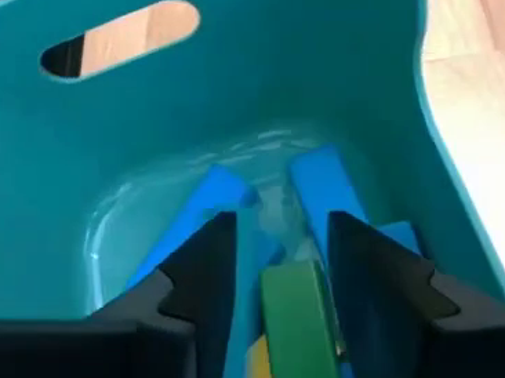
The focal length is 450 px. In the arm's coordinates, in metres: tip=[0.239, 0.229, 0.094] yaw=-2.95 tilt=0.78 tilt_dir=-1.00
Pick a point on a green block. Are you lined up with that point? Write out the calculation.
Green block: at (297, 306)
Spot straight below the gripper: (340, 265)
Gap right in the image ≈ -0.013 m
Gap up in the image ≈ -0.018 m
Image right, in the arm's axes = (cos(yaw), sin(yaw)) = (cos(-2.95), sin(-2.95)) = (-0.982, -0.190)
Image up, in the arm's axes = (-sin(yaw), cos(yaw)) = (0.190, -0.982)
Move = gap right × image right + gap up × image up = -0.013 × (-0.982, -0.190) + (-0.018) × (0.190, -0.982) = (0.009, 0.020) m
New position = tip + move = (0.239, 0.229) + (0.009, 0.020) = (0.248, 0.249) m
Length of the move = √(0.009² + 0.020²) = 0.022 m
Lined up (within 0.02 m)? 0.022 ≥ 0.02, so no
